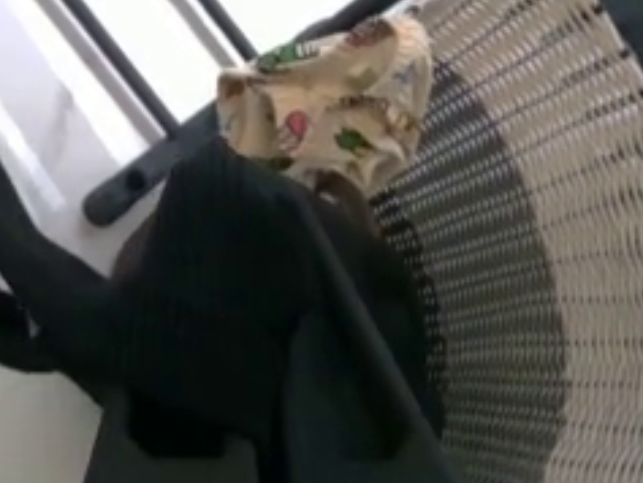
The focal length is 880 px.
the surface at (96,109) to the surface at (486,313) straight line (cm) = 45.3
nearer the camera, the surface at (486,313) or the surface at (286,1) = surface at (486,313)
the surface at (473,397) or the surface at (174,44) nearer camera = surface at (473,397)
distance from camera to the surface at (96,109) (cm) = 92.9
